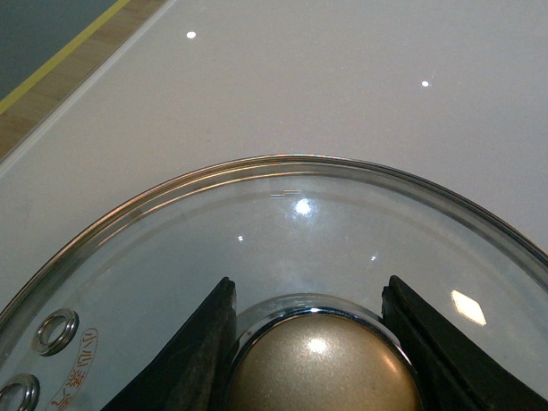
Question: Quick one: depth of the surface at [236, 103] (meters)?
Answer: 0.24 meters

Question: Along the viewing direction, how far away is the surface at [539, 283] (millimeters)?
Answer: 154 millimeters

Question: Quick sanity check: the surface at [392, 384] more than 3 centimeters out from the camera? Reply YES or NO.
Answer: YES

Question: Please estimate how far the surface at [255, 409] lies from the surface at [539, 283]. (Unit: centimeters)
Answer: 15 centimeters

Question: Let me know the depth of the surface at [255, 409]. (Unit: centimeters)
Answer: 7 centimeters

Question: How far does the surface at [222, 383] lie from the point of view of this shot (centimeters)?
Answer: 8 centimeters

